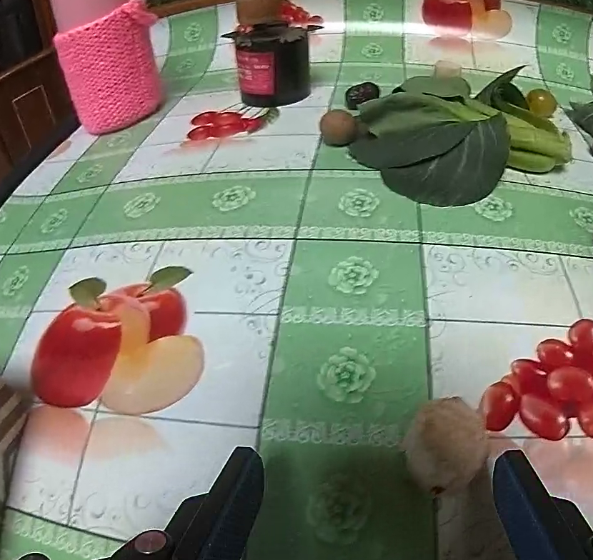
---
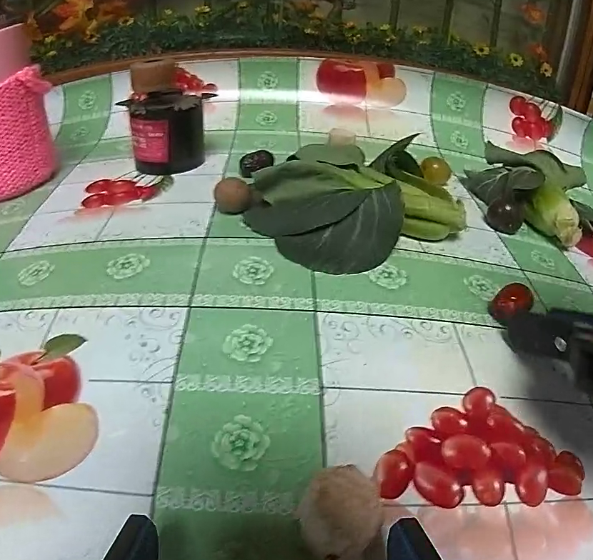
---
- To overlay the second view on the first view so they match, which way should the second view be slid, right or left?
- Right
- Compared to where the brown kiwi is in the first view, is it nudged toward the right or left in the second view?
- Left
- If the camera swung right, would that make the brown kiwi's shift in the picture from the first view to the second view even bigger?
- Yes
